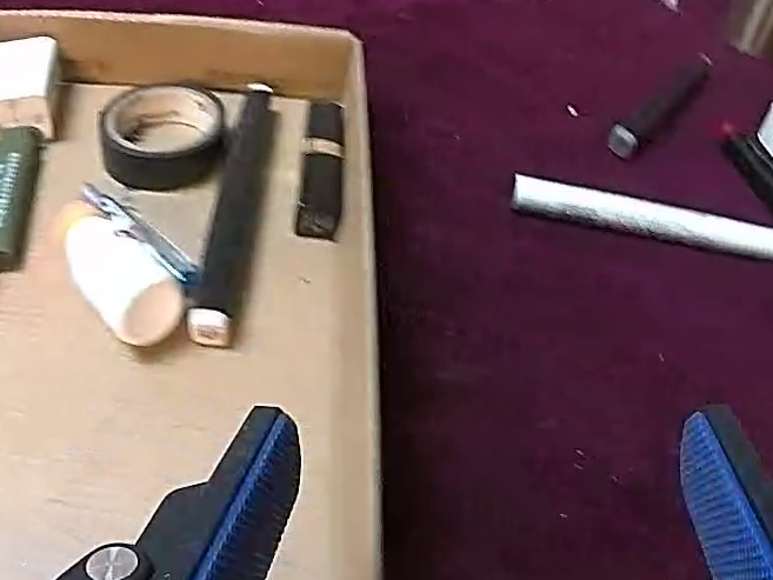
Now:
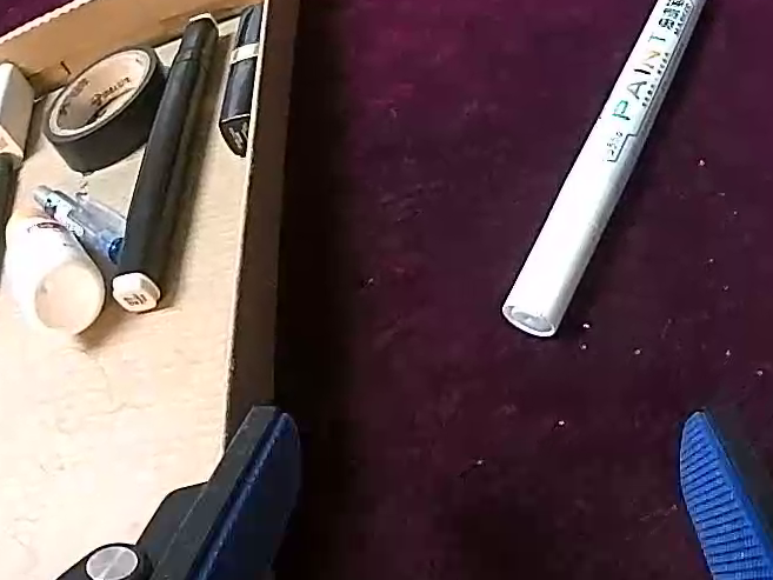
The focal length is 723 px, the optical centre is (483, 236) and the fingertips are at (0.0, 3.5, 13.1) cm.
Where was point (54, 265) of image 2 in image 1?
[150, 281]
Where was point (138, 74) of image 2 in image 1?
[200, 117]
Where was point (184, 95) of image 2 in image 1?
[250, 159]
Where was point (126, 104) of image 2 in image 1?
[196, 142]
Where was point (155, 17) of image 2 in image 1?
[212, 65]
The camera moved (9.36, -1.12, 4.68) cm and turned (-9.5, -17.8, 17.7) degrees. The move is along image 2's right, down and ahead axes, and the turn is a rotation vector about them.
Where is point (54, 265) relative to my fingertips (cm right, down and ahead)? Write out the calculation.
In image 1: (150, 281)
Lens distortion: too large to triangulate
Depth ≈ 18.7 cm
Right of the camera ≈ -12.7 cm
Down from the camera ≈ 0.8 cm
From the fingertips = (right, down, depth) - fingertips = (-12.7, 0.8, 18.7) - (0.0, 3.5, 13.1) = (-12.7, -2.7, 5.6) cm
Would the fingertips close on that exact spot? no
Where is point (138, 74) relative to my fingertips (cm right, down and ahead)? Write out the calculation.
In image 1: (200, 117)
Lens distortion: large, but it mostly cancels out here
Corrected for the turn = (200, 117) rotated by (9.5, 17.8, -17.7) degrees = (391, 60)
Shift in x = 391 - 138 = 253 px
Pixels from centre = 391 - 483 = -92 px
Depth = (focal length × move right - pixels from centre × move ahead) / shift = (723 × 9.36 - (-92) × 4.68) / 253 = (6767.28 - (-430.56)) / 253 = 7197.84 / 253 = 28.4 cm
Right of the camera ≈ -15.0 cm
Down from the camera ≈ -7.1 cm
From the fingertips = (right, down, depth) - fingertips = (-15.0, -7.1, 28.4) - (0.0, 3.5, 13.1) = (-15.0, -10.6, 15.3) cm
Would the fingertips close on that exact spot? no
